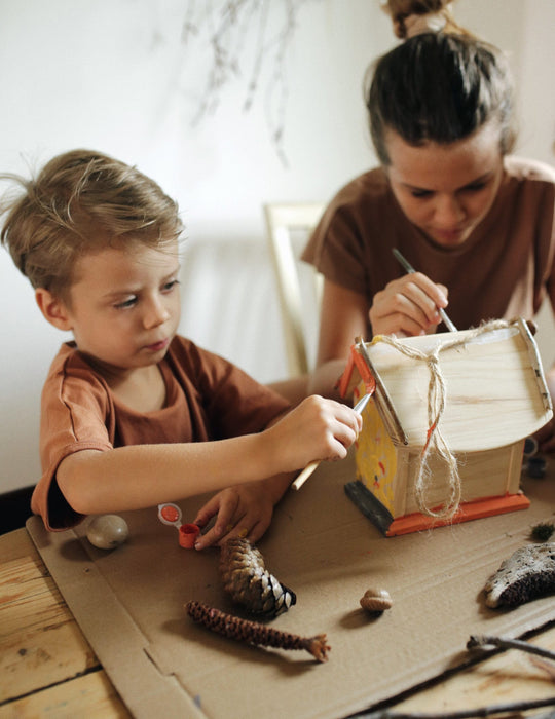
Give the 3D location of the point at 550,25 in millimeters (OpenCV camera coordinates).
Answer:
(655, -803, 1390)

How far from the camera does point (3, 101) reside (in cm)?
112

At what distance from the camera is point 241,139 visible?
1.46 metres

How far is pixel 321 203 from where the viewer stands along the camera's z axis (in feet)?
5.02

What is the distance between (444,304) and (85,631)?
55 centimetres

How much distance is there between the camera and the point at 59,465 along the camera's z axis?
25.0 inches

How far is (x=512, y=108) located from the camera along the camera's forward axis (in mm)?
893

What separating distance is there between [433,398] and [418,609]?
0.21 m

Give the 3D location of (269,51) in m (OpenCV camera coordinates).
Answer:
(-0.02, -0.78, 1.46)

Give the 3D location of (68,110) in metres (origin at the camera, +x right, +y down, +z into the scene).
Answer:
(-0.43, -0.51, 1.19)

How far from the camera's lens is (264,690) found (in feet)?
1.51

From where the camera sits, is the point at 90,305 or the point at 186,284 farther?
the point at 186,284

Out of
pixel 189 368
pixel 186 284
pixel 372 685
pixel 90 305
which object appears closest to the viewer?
pixel 372 685

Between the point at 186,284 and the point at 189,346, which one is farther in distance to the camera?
the point at 186,284

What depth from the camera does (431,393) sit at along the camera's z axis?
0.61m

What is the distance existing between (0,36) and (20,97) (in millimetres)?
106

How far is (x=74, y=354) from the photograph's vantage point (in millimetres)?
787

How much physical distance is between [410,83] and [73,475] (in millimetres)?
693

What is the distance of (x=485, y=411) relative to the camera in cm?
64

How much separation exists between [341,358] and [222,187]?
66 centimetres

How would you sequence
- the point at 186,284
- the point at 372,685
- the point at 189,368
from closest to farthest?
the point at 372,685, the point at 189,368, the point at 186,284

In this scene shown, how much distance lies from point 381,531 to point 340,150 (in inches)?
50.9

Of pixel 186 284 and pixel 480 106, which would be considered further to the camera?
pixel 186 284
